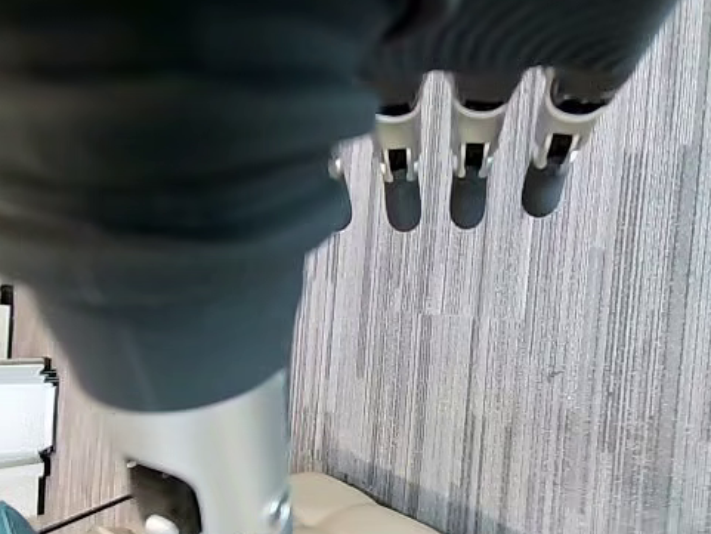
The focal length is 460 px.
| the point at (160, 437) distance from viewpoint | 63 mm. |
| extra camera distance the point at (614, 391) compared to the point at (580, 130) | 494 mm. |
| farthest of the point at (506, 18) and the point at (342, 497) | The point at (342, 497). |
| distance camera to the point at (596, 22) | 73 mm. |
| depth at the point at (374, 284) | 1045 mm. |
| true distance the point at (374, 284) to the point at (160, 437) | 984 mm. |
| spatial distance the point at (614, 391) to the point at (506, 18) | 698 mm. |
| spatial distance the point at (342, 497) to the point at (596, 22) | 932 mm. |
